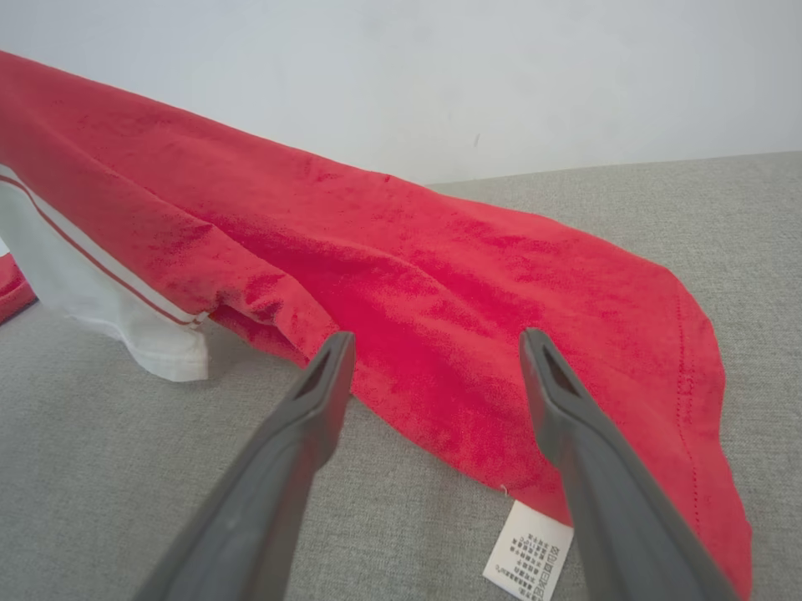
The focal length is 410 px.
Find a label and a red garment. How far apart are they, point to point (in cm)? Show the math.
Label: pixel (527, 560), depth ≈ 15.6 cm
Red garment: pixel (286, 240), depth ≈ 22.1 cm
Difference in the image plane ≈ 18.3 cm
Depth difference = 22.1 - 15.6 = 6.5 cm
Distance = √(difference in the image plane² + depth difference²) = √(18.3² + 6.5²) = 19.4 cm
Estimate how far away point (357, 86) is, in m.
0.576
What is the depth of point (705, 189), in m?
0.328
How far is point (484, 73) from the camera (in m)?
0.534
